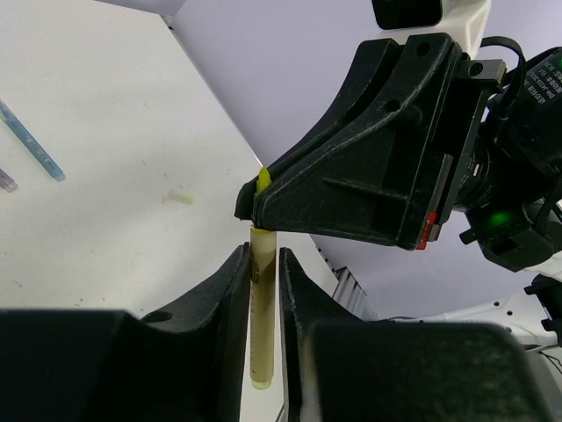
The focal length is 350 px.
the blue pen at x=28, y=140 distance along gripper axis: 215 millimetres
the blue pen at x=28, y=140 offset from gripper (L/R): left: 274 millimetres
